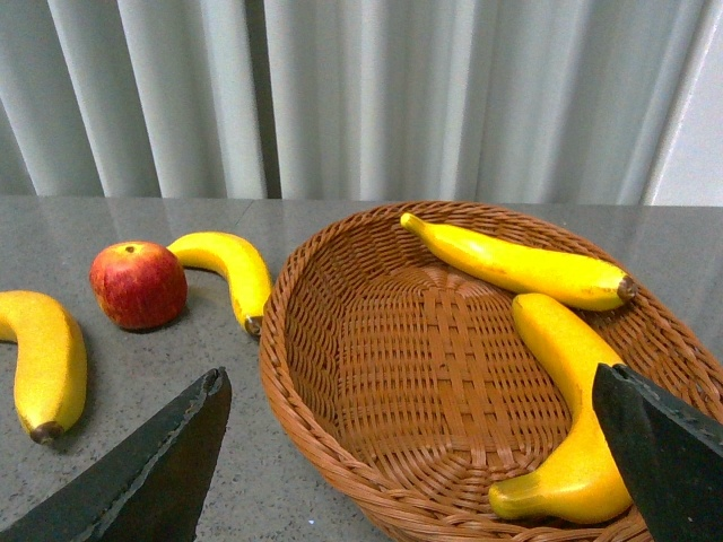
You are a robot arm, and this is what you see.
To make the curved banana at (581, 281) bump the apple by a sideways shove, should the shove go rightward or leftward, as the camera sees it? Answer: Leftward
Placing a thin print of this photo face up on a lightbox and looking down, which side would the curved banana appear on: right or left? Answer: Right
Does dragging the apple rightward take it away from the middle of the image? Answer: No
